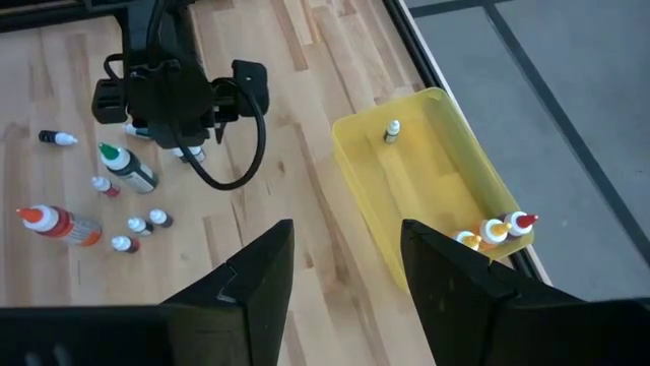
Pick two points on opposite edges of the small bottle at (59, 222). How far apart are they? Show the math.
Actual size ≈ 3.4 cm
Edge pixels: (54, 238), (63, 210)
Size in the image = √((63 - 54)² + (238 - 210)²) = 29 px
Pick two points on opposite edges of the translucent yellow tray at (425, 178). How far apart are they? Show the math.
Actual size ≈ 19.9 cm
Edge pixels: (363, 211), (475, 140)
Size in the image = √((475 - 363)² + (211 - 140)²) = 133 px
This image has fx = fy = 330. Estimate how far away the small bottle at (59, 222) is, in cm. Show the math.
Distance from the camera = focal length · actual size / size in the image = 330 · 3.4 / 29 = 38.7 cm
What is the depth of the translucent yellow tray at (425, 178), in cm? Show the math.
Distance from the camera = focal length · actual size / size in the image = 330 · 19.9 / 133 = 49.4 cm
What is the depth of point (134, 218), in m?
0.423
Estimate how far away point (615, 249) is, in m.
1.380
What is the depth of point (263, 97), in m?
0.374
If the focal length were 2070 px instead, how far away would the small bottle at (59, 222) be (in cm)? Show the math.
Distance from the camera = focal length · actual size / size in the image = 2070 · 3.4 / 29 = 242.7 cm
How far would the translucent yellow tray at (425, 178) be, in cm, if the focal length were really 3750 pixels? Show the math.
Distance from the camera = focal length · actual size / size in the image = 3750 · 19.9 / 133 = 561.1 cm
